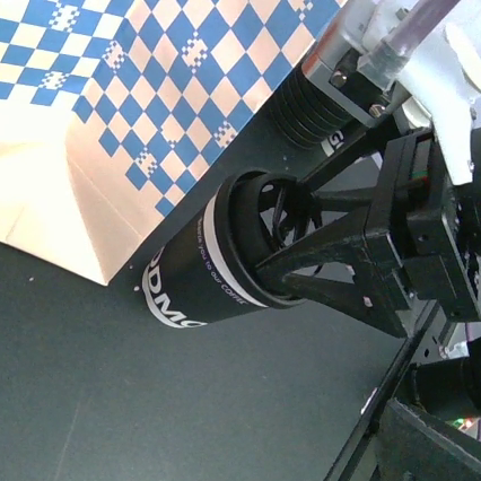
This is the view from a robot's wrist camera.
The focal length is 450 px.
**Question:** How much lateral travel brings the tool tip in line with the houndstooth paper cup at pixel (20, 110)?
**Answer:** not visible

